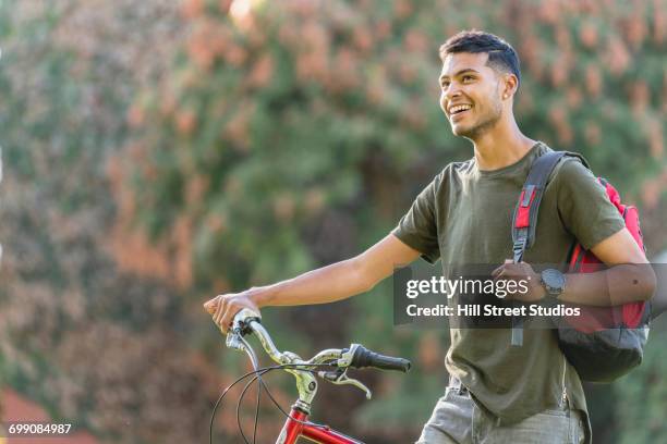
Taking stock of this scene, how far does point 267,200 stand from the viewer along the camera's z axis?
1841cm

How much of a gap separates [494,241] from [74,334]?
15.6m

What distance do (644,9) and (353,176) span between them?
2.87 m

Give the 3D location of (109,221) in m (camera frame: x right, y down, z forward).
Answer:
(-2.04, 0.00, 21.48)

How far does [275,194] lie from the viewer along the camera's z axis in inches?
721

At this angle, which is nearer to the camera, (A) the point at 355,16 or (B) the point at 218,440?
(A) the point at 355,16

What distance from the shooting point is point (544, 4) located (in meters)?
18.8

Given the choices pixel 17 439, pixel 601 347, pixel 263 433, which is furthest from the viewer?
pixel 263 433

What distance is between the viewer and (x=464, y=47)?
6.91 metres

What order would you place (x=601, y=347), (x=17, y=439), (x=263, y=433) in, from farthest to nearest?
(x=263, y=433)
(x=17, y=439)
(x=601, y=347)

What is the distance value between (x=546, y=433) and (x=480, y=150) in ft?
3.02

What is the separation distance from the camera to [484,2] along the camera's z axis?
1925 cm

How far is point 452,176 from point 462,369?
0.70 metres

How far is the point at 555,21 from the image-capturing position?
18.9m

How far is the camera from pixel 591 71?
739 inches

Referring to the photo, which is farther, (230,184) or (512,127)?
(230,184)

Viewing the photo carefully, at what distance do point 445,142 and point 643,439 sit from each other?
3503mm

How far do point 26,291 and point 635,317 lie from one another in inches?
622

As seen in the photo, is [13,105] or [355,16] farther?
[13,105]

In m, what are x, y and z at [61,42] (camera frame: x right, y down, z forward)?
(-2.46, -1.62, 21.36)

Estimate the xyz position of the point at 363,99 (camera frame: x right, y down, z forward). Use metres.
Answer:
(0.23, -0.95, 18.31)

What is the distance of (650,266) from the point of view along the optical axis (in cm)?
623

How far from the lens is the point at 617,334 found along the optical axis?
622 cm
